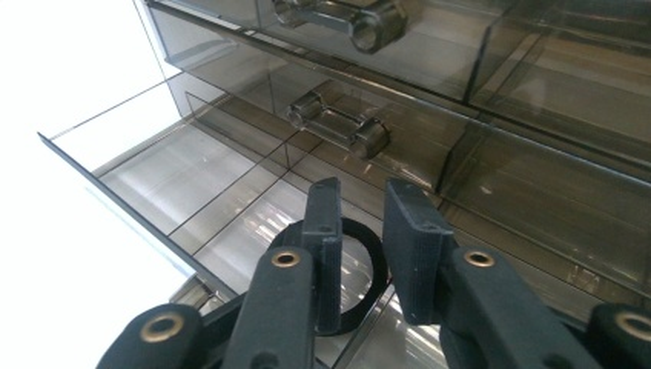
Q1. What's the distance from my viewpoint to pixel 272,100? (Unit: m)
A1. 0.132 m

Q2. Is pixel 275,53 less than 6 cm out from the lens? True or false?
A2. False

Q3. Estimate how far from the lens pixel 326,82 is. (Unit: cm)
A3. 10.7 cm

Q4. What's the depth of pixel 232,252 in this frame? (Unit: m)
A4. 0.133 m

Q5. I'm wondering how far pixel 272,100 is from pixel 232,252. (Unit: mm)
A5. 62 mm

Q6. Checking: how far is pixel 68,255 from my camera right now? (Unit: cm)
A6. 13.5 cm

